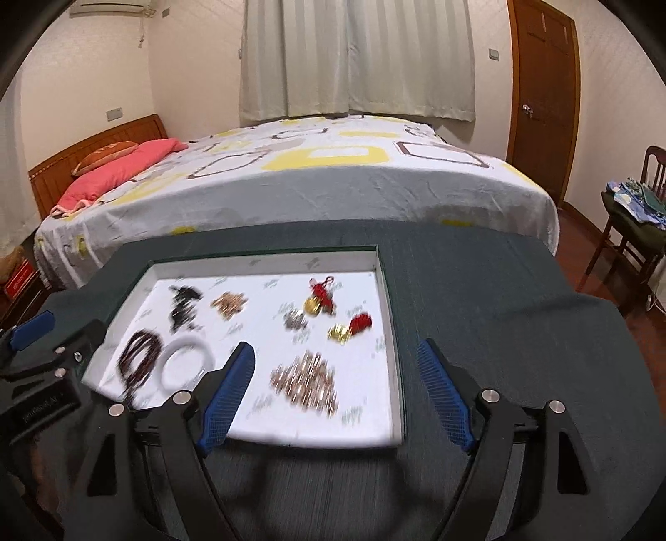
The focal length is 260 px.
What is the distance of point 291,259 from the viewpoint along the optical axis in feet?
0.980

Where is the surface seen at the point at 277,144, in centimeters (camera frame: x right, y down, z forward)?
(-19.4, -44.1, 73.6)

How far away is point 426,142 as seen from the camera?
2.276 ft

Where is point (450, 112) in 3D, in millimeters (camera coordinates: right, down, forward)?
(782, -1146, 1359)

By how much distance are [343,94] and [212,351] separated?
5.713 ft

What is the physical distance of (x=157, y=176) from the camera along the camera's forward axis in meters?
0.715

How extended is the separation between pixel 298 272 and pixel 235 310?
89 millimetres

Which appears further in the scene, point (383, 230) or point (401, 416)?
point (383, 230)

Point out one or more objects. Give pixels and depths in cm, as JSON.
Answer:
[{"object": "dark cloth", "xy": [499, 291], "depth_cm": 26.9}]

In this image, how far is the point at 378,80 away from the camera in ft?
4.175

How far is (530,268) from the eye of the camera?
0.307 metres

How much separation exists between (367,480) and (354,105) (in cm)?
185.4

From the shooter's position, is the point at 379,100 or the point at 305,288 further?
the point at 379,100

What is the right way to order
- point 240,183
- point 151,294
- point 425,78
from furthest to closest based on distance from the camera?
point 425,78 → point 240,183 → point 151,294

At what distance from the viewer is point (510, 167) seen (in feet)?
1.671

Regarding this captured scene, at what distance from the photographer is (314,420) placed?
17.4cm

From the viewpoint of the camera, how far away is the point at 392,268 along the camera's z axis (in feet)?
1.052

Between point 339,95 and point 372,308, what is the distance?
166.1cm
